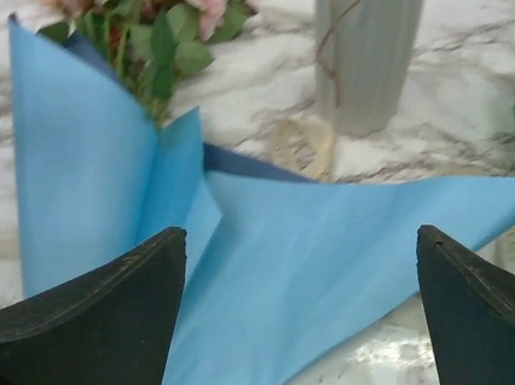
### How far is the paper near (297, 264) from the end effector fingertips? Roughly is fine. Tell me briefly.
The paper near (297, 264) is located 0.22 meters from the end effector's fingertips.

